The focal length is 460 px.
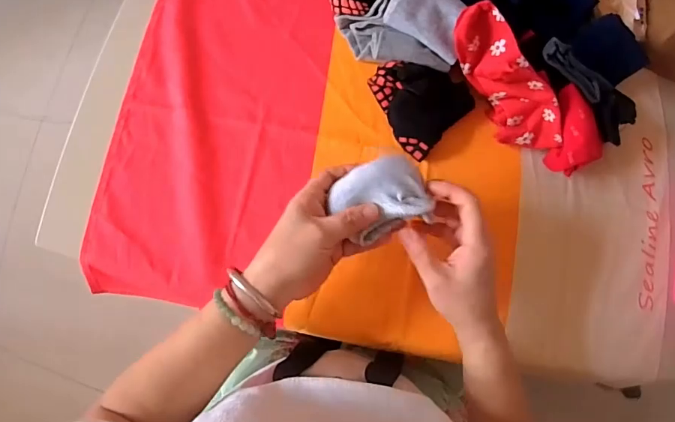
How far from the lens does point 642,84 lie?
52.3 cm

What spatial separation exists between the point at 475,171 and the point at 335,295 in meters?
0.20

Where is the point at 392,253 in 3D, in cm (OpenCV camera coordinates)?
(5.5, 4.1, 45.4)

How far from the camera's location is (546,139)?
1.536 ft

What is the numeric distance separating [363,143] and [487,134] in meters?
0.14

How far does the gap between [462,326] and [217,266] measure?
0.24 meters

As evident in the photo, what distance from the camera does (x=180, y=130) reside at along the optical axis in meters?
0.47

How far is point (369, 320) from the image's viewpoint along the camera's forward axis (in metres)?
0.44

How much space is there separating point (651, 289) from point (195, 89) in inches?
23.29

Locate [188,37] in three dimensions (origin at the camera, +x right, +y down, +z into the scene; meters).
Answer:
(-0.170, -0.206, 0.492)

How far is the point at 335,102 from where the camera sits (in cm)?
49.0

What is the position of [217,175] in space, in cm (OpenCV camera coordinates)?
(-12.2, -3.6, 46.1)

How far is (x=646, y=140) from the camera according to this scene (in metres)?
0.51

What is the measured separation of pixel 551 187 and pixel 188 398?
1.420 ft

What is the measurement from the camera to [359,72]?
1.631ft

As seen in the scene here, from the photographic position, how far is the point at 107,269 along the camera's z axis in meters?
0.44

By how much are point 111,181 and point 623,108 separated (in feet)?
1.88

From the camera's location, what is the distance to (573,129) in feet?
1.45
